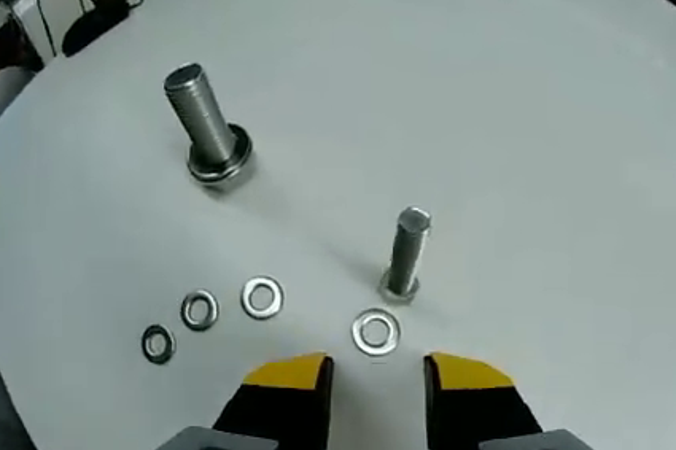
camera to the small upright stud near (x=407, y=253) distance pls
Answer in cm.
10.0 cm
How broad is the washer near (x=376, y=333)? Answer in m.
0.019 m
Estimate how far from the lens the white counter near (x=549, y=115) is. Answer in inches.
7.8 in
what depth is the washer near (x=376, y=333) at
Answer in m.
0.131 m
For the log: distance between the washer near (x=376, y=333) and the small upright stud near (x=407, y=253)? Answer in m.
0.049 m
